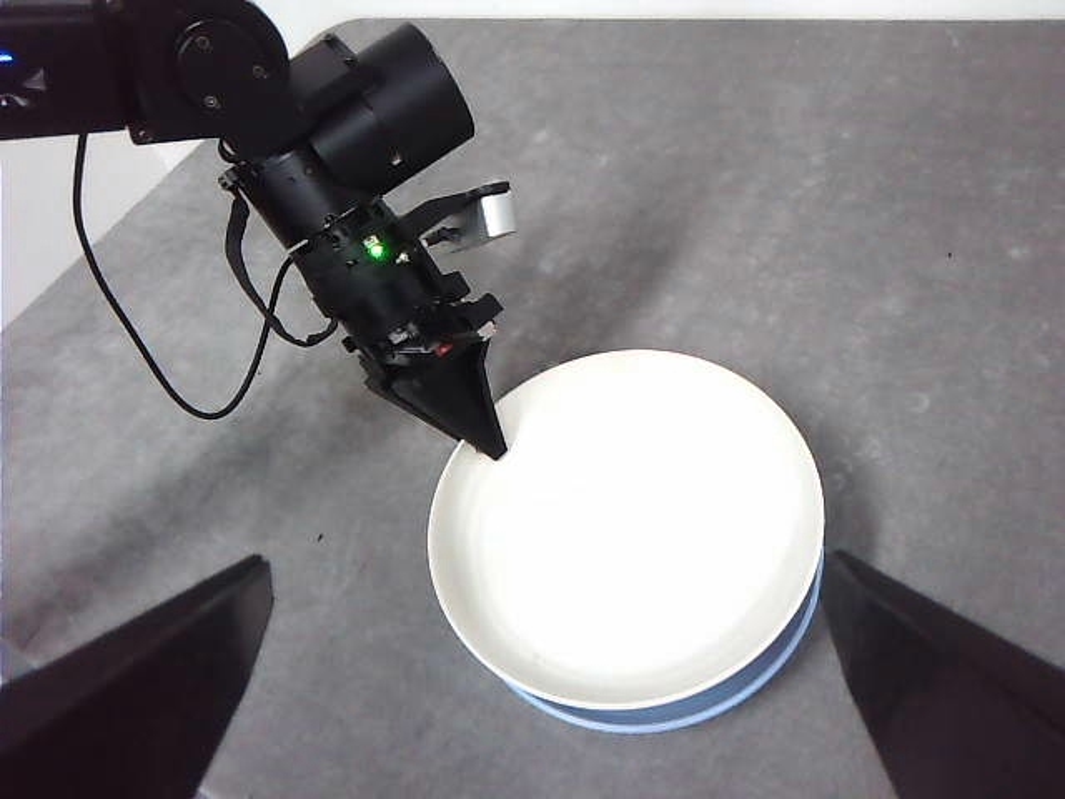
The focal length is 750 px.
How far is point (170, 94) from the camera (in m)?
0.307
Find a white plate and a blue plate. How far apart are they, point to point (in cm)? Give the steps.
White plate: pixel (623, 561), depth ≈ 38.9 cm
Blue plate: pixel (678, 714), depth ≈ 35.0 cm
Difference in the image plane ≈ 6.6 cm
Depth difference = 38.9 - 35.0 = 3.9 cm
Total distance = √(difference in the image plane² + depth difference²) = √(6.6² + 3.9²) = 7.7 cm
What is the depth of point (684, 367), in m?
0.413
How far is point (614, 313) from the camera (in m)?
0.550
